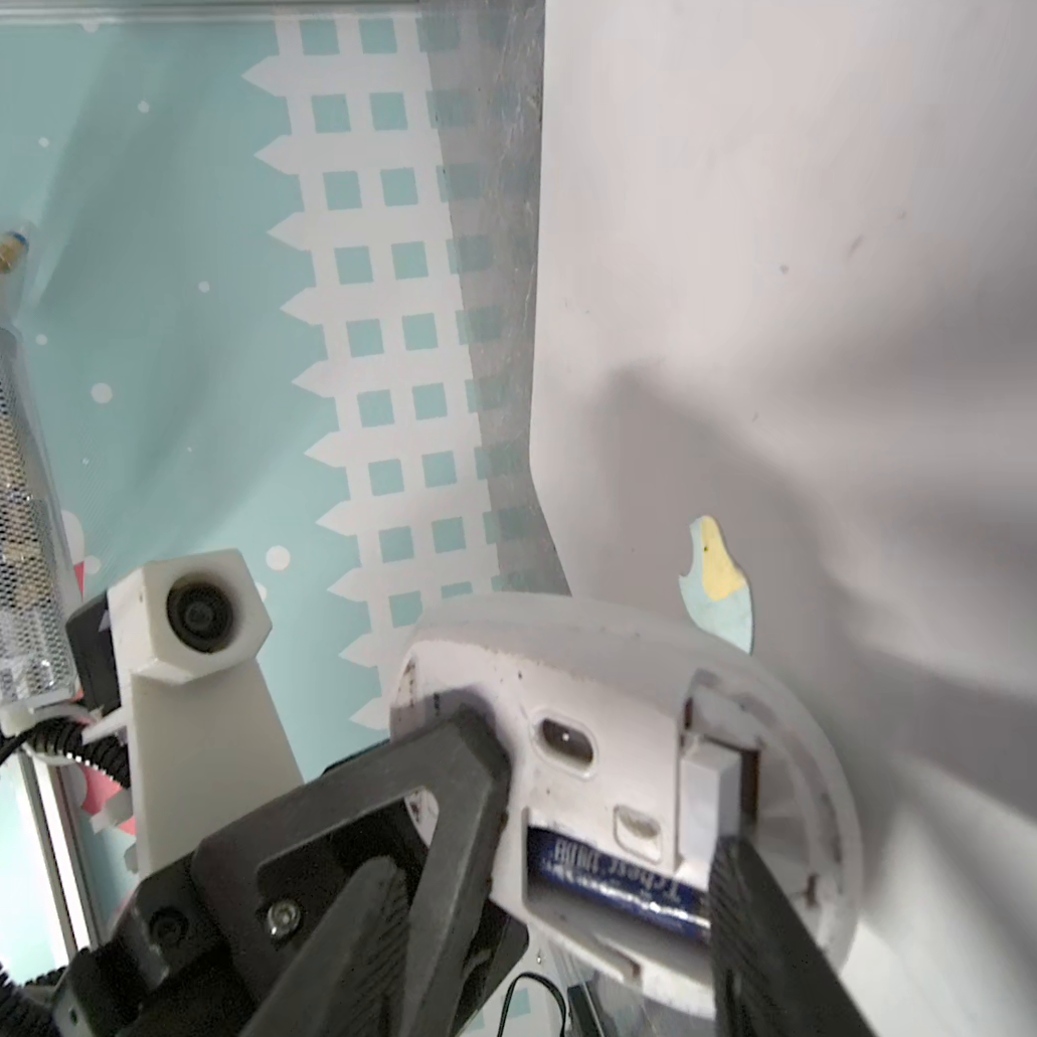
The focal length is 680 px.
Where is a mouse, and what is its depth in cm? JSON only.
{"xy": [596, 694], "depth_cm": 11.3}
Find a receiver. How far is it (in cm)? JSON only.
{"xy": [712, 795], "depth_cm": 10.1}
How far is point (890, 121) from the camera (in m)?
0.076
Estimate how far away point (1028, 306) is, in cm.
6.5
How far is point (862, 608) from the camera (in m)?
0.100
